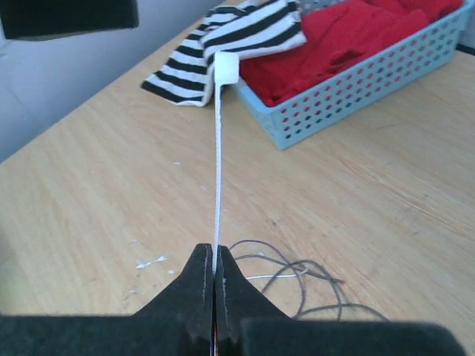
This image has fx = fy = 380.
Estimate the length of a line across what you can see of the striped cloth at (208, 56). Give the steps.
Actual size: about 27.4 cm
Edge pixels: (153, 91), (296, 2)
Size in pixels = sqrt((296 - 153)^2 + (91 - 2)^2) = 168 px
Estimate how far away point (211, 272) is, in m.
0.110
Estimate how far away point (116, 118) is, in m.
0.654
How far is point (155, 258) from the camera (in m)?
0.466
